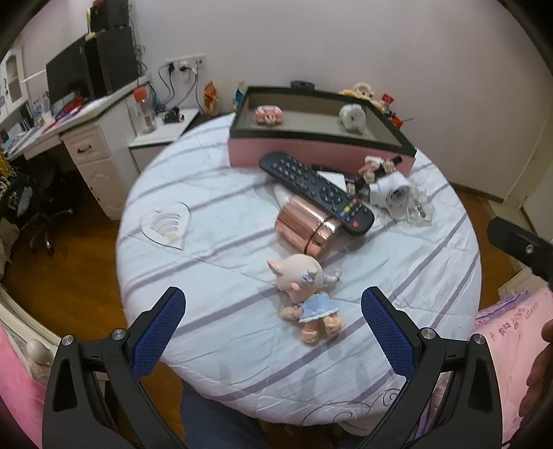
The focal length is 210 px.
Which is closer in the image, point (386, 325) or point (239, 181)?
point (386, 325)

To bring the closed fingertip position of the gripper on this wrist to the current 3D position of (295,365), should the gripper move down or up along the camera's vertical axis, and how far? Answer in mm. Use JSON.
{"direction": "down", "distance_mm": 74}

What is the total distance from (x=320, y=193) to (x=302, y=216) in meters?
0.047

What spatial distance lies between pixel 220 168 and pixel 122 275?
191 millimetres

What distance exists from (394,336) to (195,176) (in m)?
0.279

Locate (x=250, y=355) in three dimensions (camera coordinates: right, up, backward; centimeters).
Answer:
(-1.6, -10.2, -14.6)

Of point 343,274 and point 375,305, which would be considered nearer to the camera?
point 375,305

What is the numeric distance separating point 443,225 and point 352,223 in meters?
0.179

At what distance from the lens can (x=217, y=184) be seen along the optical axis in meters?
0.263

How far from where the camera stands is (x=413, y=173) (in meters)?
0.310

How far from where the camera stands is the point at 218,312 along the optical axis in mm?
167

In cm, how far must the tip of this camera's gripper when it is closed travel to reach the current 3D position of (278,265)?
4.2

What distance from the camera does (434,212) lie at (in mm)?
253

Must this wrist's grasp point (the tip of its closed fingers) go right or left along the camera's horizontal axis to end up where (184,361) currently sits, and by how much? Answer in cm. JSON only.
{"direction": "left", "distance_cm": 7.2}

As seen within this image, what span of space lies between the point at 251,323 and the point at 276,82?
1.209 m

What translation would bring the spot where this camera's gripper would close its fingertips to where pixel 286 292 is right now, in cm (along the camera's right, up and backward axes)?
(1.3, -1.9, -3.9)

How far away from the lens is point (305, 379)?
13.5 cm

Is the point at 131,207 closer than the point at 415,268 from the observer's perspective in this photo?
No

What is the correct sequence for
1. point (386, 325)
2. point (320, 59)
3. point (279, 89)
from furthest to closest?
point (320, 59) > point (279, 89) > point (386, 325)

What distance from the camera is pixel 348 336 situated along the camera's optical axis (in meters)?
0.156

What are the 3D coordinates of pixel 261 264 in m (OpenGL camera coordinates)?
(-0.009, -0.035, -0.198)

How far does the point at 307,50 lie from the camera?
2.713 ft

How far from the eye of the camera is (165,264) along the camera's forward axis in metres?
0.192

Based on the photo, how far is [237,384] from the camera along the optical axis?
13.2 centimetres

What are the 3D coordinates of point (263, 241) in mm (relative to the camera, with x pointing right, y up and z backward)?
(-8, -14, -214)

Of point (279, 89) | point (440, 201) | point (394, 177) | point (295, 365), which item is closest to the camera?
point (295, 365)

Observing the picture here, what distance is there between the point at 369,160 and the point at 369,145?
0.023 metres
